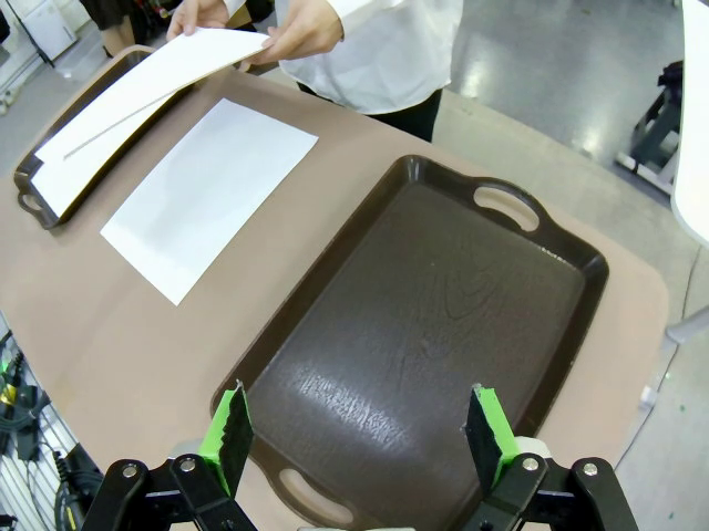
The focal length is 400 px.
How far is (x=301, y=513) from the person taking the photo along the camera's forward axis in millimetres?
319

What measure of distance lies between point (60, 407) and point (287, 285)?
1.199 ft

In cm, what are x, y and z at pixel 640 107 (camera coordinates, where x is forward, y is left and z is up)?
(169.7, -160.0, 94.7)

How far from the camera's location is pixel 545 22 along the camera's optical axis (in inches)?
78.81

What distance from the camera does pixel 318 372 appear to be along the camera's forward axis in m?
0.404

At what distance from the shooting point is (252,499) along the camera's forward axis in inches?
14.22

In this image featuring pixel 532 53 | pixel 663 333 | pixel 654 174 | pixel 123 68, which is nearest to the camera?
pixel 663 333

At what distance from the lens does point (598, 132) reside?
5.386 ft

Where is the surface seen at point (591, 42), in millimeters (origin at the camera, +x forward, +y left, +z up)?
(1928, -1501, 1495)

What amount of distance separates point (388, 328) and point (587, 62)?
2364mm

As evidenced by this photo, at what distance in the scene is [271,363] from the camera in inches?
16.24

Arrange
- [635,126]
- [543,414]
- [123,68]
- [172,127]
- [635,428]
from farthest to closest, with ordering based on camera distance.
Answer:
[635,126] → [635,428] → [123,68] → [172,127] → [543,414]

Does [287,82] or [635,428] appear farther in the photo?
[287,82]

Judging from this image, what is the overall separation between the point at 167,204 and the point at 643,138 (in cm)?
192.3

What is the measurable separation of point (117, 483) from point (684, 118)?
34.92 inches

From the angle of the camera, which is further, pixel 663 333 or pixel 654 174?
pixel 654 174

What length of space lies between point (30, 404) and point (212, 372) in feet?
1.637

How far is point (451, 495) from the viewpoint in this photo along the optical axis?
34.3cm

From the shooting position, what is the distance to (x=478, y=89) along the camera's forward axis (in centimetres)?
177.2

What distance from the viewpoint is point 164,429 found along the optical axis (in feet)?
1.306

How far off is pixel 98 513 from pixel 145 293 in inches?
17.95

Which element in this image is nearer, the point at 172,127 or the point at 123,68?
the point at 172,127

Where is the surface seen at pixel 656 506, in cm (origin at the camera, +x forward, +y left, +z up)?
(98.0, -110.0, -84.3)
